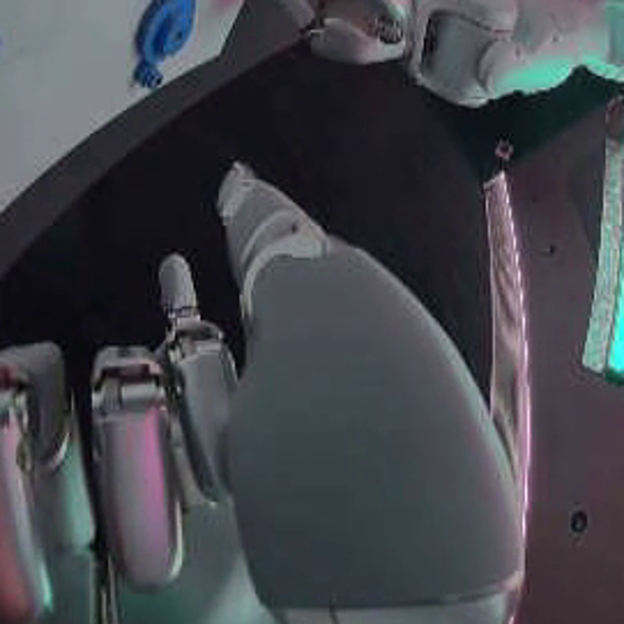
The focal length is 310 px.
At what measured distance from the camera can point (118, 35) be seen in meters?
0.16

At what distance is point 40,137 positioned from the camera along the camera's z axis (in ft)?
0.50

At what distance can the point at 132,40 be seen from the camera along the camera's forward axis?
0.596 feet

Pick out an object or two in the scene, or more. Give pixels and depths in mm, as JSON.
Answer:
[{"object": "gear", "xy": [166, 17], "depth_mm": 186}]

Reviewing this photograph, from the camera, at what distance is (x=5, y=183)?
0.462 ft

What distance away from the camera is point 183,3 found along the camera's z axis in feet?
0.62

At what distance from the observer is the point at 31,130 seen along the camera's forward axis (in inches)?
5.47

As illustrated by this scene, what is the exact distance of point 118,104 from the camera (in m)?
0.23
